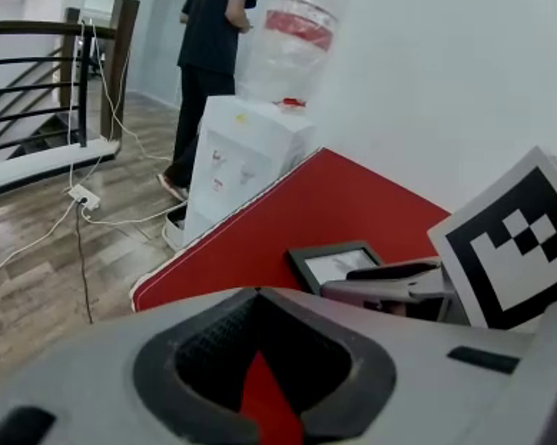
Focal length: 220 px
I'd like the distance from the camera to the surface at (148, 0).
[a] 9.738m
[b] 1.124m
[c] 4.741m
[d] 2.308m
[d] 2.308m
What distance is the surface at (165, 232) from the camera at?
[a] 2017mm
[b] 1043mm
[b] 1043mm
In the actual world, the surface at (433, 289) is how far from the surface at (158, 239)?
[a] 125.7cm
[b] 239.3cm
[a] 125.7cm
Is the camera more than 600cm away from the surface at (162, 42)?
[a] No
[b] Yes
[a] No
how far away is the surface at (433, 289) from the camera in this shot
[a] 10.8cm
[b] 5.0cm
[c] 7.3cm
[a] 10.8cm
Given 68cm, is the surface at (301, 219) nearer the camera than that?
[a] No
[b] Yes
[b] Yes
